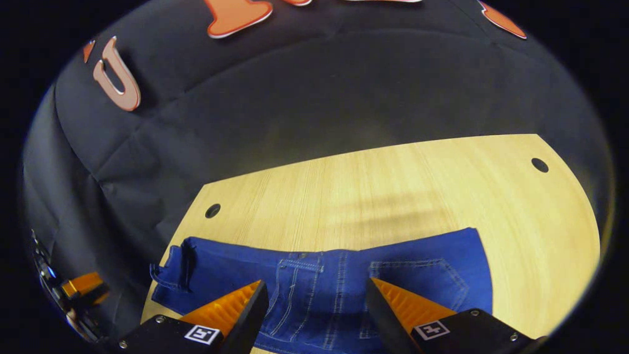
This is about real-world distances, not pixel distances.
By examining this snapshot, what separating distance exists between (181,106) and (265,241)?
40.9cm

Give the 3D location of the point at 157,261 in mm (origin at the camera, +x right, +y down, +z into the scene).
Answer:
(-653, 371, 568)

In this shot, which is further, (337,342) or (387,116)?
(387,116)

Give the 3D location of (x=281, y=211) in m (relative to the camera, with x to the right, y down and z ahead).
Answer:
(-0.071, 0.083, 0.417)

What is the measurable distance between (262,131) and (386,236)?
363 mm

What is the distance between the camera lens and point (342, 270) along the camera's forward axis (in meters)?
0.225

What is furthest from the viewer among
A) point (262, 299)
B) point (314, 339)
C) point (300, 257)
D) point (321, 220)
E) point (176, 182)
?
point (176, 182)

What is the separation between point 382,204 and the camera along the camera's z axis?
344 mm

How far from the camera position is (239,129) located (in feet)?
1.454

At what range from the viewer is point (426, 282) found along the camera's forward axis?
0.575 feet

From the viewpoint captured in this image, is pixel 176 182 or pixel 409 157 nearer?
pixel 409 157

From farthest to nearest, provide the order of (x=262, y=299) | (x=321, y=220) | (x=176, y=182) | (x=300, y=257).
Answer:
(x=176, y=182)
(x=321, y=220)
(x=300, y=257)
(x=262, y=299)

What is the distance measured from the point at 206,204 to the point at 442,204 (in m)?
0.620

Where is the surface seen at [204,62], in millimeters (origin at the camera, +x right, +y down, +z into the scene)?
(-214, -271, 293)

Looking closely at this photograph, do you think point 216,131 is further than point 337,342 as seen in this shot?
Yes

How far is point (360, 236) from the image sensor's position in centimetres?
30.8

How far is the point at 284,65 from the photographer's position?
12.40 inches

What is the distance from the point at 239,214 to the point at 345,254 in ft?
1.013

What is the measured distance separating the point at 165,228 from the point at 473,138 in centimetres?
111.9

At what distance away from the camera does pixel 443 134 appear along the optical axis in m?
0.401

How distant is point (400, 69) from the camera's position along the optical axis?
11.69 inches

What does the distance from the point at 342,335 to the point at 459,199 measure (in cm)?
31.1

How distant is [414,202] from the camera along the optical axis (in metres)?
0.323
